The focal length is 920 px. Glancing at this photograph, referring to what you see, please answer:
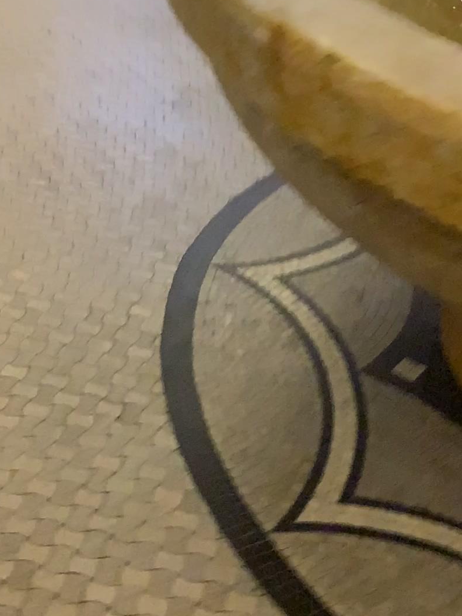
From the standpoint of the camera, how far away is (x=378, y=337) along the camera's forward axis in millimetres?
1772

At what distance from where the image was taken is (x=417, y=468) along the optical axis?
59.1 inches

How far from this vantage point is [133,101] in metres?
2.50

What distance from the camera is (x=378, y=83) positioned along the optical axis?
0.81 meters

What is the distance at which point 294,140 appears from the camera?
100 cm

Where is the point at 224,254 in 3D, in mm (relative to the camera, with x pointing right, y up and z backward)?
(-12, 113, -1963)

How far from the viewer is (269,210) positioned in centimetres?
208

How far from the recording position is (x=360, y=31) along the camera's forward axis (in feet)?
2.91

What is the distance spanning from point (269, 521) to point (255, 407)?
0.82 feet

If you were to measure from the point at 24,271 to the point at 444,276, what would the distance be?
1.17 metres

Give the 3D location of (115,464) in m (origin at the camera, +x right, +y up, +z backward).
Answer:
(-0.19, -0.25, -1.49)

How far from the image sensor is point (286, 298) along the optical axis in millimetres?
1856

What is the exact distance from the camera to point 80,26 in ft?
9.55

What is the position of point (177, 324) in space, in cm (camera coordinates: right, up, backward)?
(-10, -3, -177)
